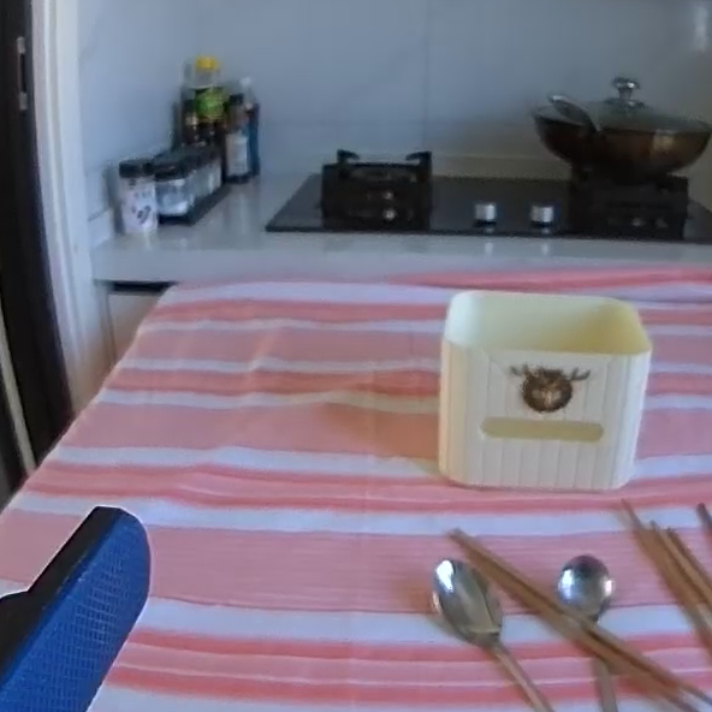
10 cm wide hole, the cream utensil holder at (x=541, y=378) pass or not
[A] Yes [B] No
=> B
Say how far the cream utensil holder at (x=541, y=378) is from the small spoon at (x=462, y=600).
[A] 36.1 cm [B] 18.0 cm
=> B
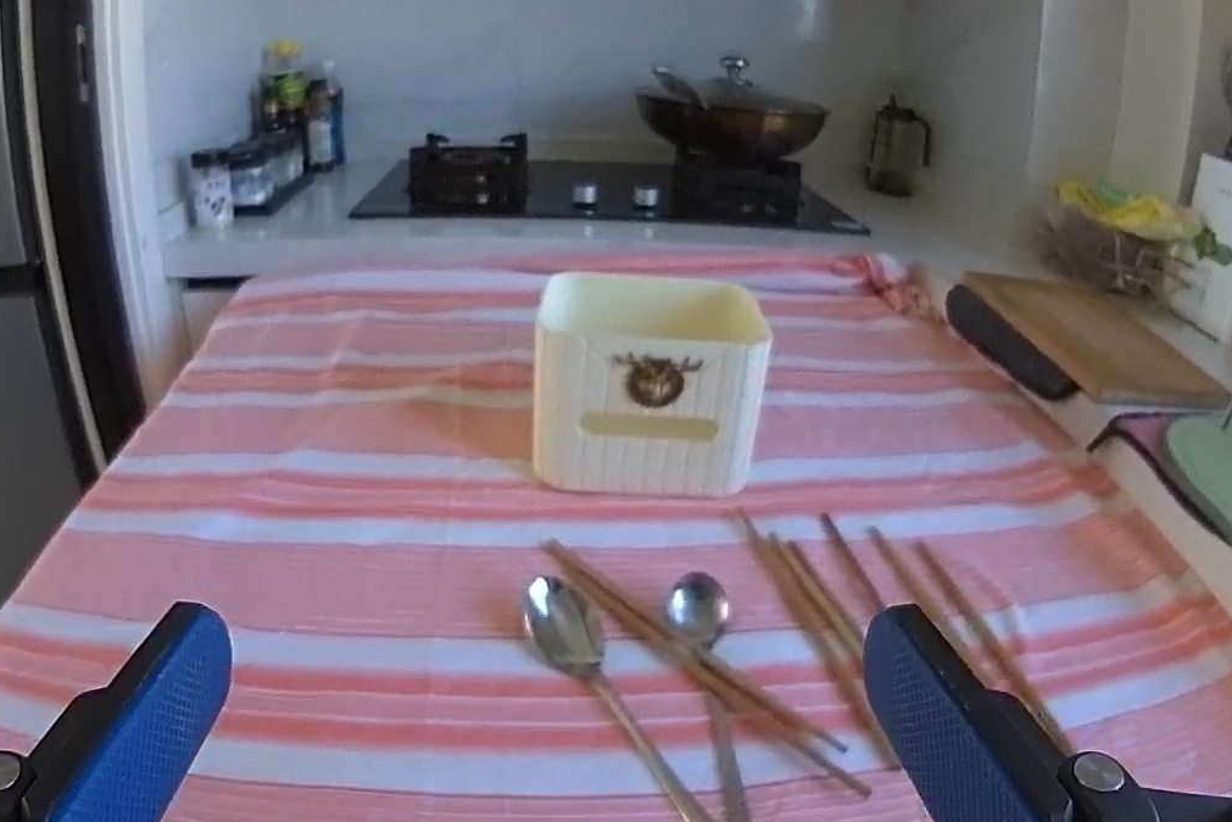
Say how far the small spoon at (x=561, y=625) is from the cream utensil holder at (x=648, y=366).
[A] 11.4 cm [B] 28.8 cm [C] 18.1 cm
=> C
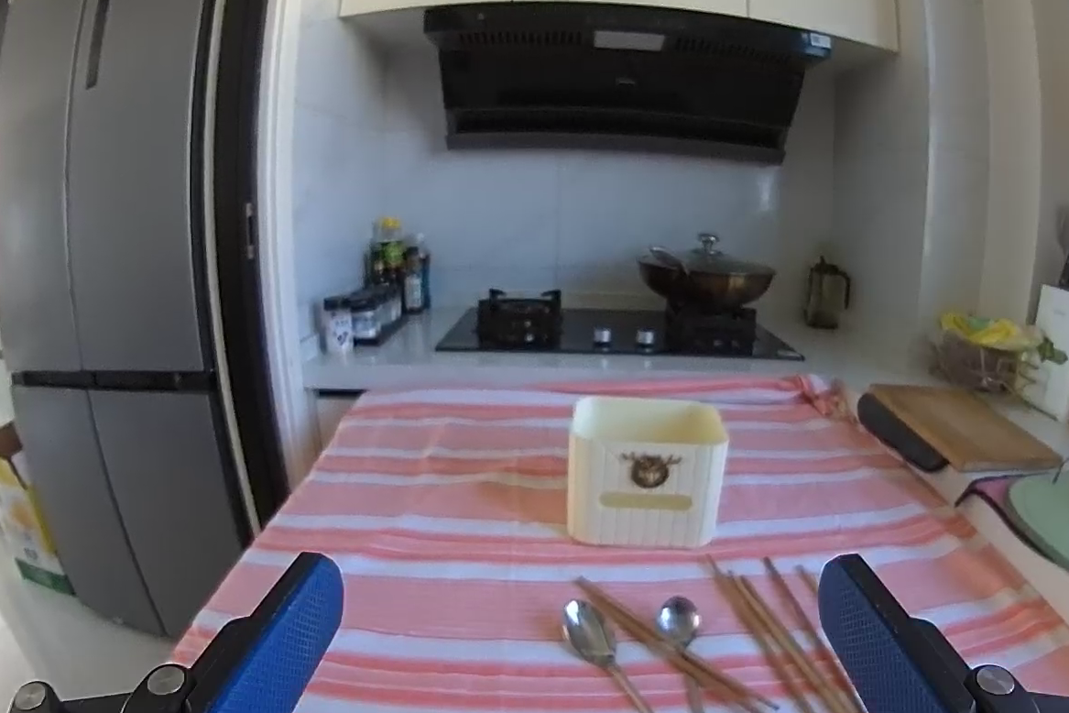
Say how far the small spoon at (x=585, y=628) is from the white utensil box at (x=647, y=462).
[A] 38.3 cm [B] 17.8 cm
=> B
